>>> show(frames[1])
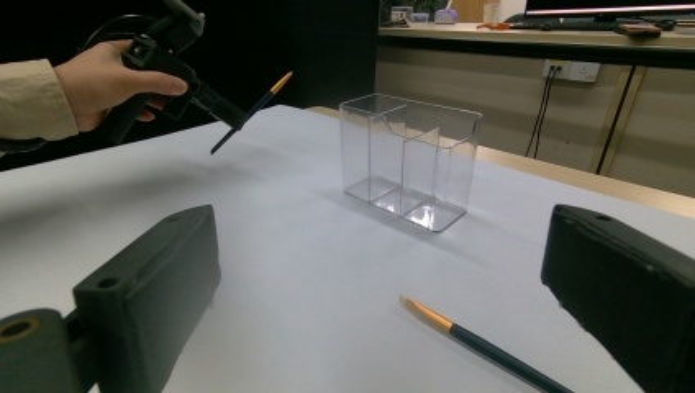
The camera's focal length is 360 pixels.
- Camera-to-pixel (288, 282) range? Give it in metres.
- I'd say 0.28 m.
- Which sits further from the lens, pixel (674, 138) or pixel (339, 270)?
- It would be pixel (674, 138).
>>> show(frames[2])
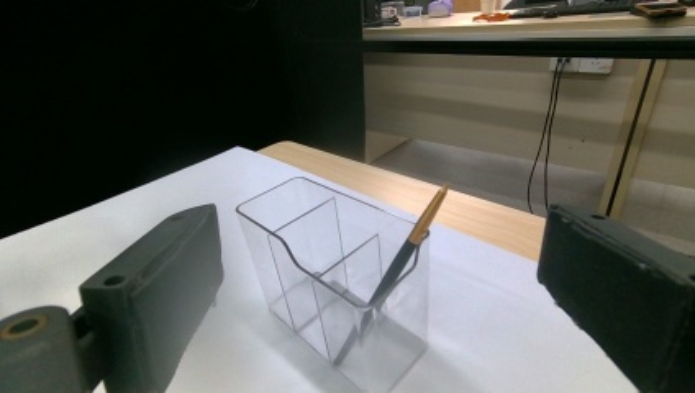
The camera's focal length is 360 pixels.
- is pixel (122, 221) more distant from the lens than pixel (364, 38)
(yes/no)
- no
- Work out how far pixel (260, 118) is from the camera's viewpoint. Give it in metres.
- Its depth is about 1.59 m.
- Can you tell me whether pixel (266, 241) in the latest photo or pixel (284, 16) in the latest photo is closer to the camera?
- Pixel (266, 241) in the latest photo.
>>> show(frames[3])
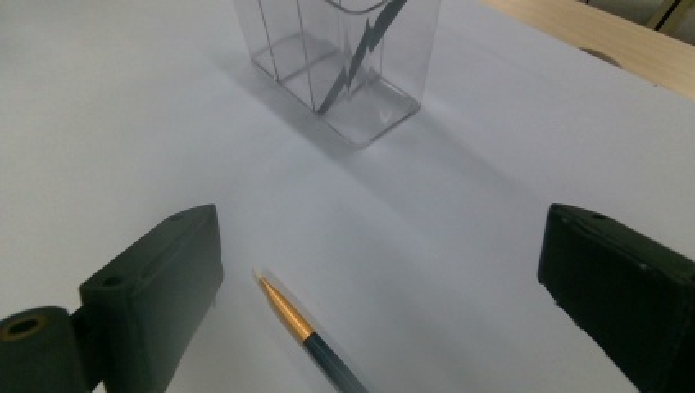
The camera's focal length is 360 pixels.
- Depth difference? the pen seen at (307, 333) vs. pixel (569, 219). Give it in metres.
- Depth difference is 0.07 m.
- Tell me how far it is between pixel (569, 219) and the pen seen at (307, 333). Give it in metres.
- 0.12 m or so.
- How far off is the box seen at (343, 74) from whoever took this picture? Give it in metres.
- Somewhere near 0.18 m.
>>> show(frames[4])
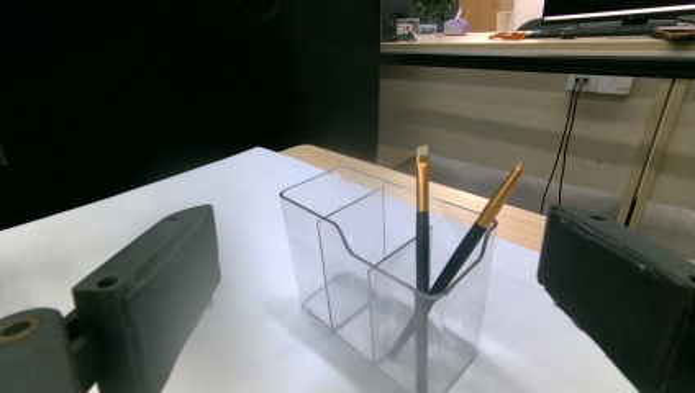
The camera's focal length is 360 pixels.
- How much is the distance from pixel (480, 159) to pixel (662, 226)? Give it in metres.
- Roughly 0.66 m in a straight line.
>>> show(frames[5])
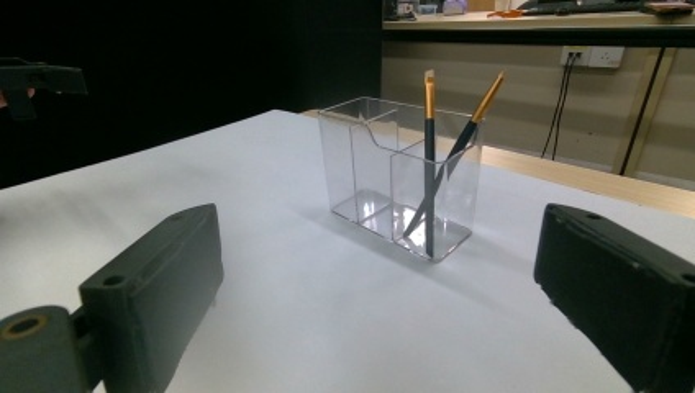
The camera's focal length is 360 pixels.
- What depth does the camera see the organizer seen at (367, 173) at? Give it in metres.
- I'd say 0.29 m.
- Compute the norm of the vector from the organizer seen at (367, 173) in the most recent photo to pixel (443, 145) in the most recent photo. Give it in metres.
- Best guess: 0.07 m.
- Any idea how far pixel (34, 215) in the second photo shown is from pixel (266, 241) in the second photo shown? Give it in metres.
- ~1.22 m
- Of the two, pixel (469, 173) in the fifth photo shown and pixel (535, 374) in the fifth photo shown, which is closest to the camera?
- Looks like pixel (535, 374) in the fifth photo shown.
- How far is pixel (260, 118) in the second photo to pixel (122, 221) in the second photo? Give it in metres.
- About 1.19 m apart.
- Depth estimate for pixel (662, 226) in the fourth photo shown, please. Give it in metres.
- Roughly 1.23 m.
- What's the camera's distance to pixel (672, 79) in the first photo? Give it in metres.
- 1.13 m from the camera.
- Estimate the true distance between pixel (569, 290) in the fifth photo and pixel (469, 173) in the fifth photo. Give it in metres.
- Straight line: 0.19 m.
